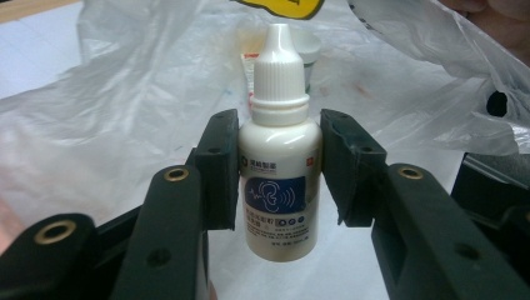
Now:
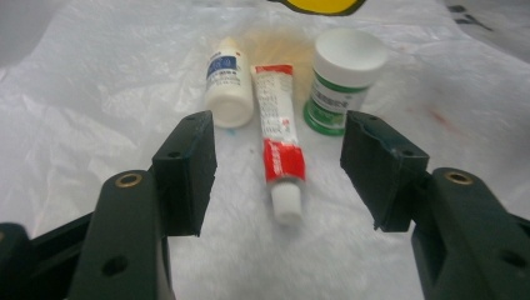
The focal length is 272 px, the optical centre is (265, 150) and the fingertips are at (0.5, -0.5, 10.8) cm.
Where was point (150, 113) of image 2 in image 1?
[182, 82]
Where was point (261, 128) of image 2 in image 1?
[247, 91]
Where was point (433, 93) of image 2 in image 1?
[359, 75]
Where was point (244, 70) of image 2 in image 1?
[237, 57]
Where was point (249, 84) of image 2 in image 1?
[239, 64]
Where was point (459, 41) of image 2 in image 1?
[382, 45]
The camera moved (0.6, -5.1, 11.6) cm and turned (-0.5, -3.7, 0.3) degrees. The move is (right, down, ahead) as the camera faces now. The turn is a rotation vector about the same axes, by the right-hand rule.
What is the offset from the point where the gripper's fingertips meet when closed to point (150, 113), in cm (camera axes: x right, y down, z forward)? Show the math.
In image 1: (182, 82)
Lens distortion: small
With the camera's turn undone = (182, 82) rotated by (0.5, 3.7, -0.3) degrees = (200, 81)
Parallax in x = 200 - 150 = 50 px
Pixels from centre = 200 - 265 = -65 px
Depth = (focal length * move right - pixels from centre * move ahead) / parallax = (272 * 0.6 - (-65) * 11.6) / 50 = (163.2 - (-754)) / 50 = 917.2 / 50 = 18.3 cm
Right of the camera = (x - centre x) * depth / focal length = (150 - 265) * 18.3 / 272 = -7.7 cm
Down from the camera = (y - centre y) * depth / focal length = (113 - 150) * 18.3 / 272 = -2.5 cm
From the fingertips = (right, down, depth) - fingertips = (-7.7, -2.5, 18.3) - (0.5, -0.5, 10.8) = (-8.2, -2.0, 7.5) cm
Between the fingers? no
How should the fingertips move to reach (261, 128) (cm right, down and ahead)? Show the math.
In image 1: (247, 91)
Lens distortion: small
With the camera's turn undone = (247, 91) rotated by (0.5, 3.7, -0.3) degrees = (264, 89)
Parallax in y = 89 - 128 = -39 px
Pixels from centre = 89 - 150 = -61 px
Depth = (focal length * move down - pixels from centre * move ahead) / parallax = (272 * (-5.1) - (-61) * 11.6) / (-39) = (-1387.2 - (-707.6)) / (-39) = -679.6 / (-39) = 17.4 cm
Right of the camera = (x - centre x) * depth / focal length = (261 - 265) * 17.4 / 272 = -0.3 cm
Down from the camera = (y - centre y) * depth / focal length = (128 - 150) * 17.4 / 272 = -1.4 cm
From the fingertips = (right, down, depth) - fingertips = (-0.3, -1.4, 17.4) - (0.5, -0.5, 10.8) = (-0.8, -0.9, 6.6) cm
Between the fingers? no
